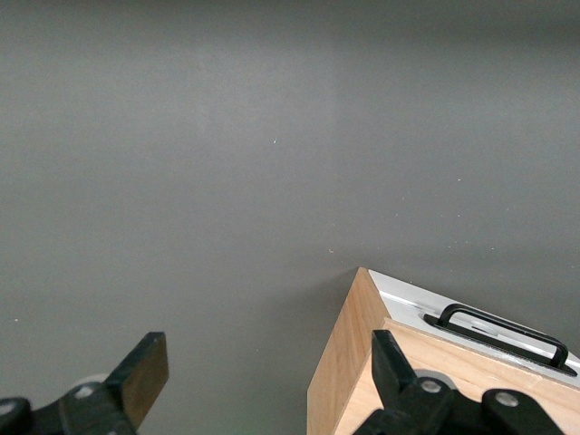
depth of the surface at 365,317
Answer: 47.0 cm
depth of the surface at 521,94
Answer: 54.3 cm
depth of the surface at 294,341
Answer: 63.0 cm
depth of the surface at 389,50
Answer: 54.1 cm
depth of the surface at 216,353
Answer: 64.1 cm
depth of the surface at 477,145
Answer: 56.0 cm
